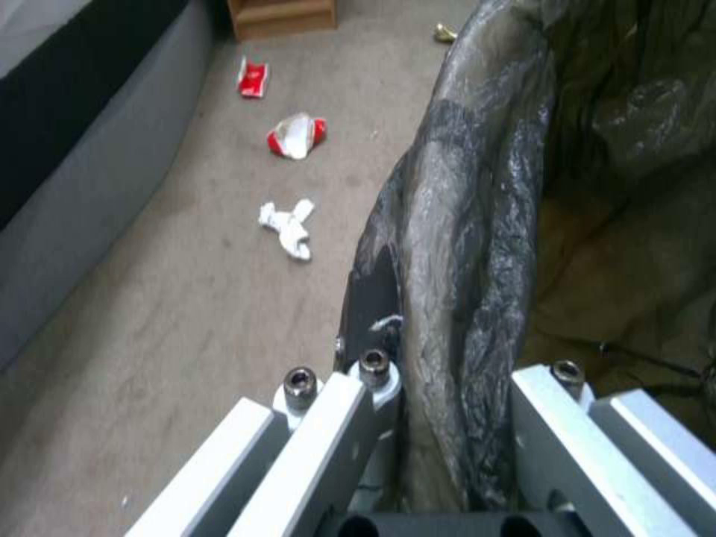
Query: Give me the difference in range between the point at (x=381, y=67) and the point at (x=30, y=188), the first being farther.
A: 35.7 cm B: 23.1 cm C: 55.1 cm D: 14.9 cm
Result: C
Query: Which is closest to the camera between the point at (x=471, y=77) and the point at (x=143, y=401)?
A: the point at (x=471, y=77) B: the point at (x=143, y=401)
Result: A
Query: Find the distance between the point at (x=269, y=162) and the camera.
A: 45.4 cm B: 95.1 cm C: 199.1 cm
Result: B
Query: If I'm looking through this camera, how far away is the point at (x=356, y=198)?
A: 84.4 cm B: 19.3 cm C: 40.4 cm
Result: A
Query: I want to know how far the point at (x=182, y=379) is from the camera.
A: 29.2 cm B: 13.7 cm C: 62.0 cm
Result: C
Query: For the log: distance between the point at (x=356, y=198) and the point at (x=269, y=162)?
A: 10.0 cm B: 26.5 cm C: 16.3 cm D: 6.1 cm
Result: B
